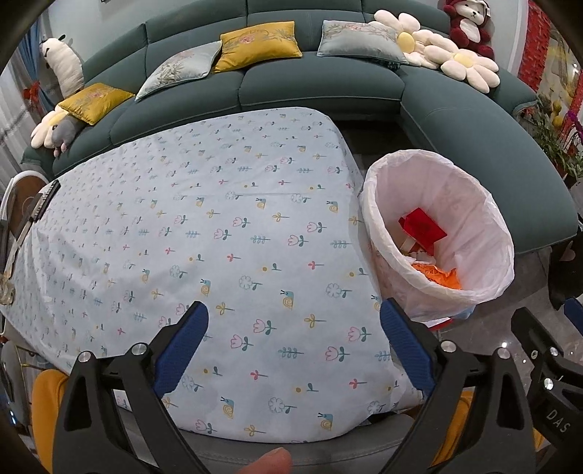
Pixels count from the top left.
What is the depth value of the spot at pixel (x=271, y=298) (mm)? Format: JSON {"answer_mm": 234}
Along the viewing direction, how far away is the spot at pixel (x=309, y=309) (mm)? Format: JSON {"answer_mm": 224}
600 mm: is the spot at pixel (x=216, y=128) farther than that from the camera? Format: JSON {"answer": false}
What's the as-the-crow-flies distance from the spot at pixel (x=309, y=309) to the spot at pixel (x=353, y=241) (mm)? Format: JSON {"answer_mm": 97}
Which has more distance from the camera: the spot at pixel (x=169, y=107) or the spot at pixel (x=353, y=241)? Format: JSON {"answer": "spot at pixel (x=169, y=107)"}
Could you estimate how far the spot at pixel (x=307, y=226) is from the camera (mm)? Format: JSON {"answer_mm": 279}
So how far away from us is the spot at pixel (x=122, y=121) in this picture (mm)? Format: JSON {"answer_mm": 757}
